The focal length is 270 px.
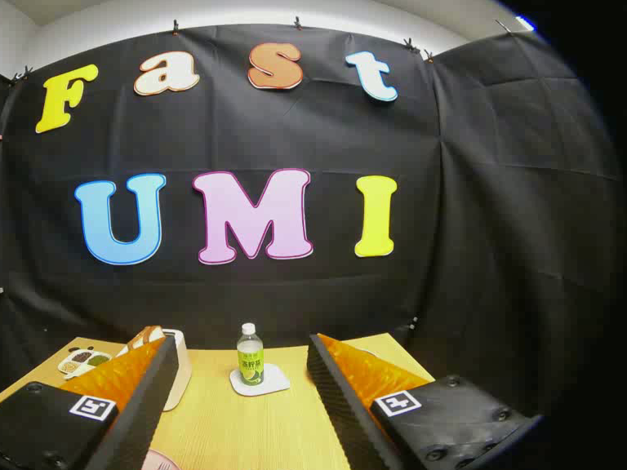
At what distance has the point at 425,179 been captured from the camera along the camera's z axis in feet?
3.058

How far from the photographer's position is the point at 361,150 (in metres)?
0.851

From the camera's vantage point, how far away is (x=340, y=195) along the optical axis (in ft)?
2.748

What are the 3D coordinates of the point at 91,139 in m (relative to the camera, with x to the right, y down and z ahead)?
(-0.696, -0.376, 0.599)

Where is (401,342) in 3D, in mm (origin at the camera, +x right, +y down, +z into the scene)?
(390, 493, 989)

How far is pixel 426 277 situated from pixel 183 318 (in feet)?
2.942

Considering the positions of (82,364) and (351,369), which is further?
(82,364)

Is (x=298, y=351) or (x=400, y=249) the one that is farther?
(x=400, y=249)

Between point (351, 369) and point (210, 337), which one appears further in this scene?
point (210, 337)

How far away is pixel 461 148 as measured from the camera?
88.6 centimetres

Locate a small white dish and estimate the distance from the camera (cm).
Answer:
(82, 361), 48.3 cm

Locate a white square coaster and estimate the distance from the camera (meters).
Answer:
(260,382), 0.552 meters

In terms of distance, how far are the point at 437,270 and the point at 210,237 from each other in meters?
0.844

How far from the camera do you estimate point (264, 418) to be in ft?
1.425

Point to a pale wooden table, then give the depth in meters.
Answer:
(221, 431), 0.373 meters

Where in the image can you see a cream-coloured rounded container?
(184, 365)

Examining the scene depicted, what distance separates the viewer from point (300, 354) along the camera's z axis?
2.464ft

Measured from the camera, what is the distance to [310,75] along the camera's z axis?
0.789m

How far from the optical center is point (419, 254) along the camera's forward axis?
37.48 inches

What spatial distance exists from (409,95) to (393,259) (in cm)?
74.3

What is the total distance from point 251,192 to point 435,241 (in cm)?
72.6
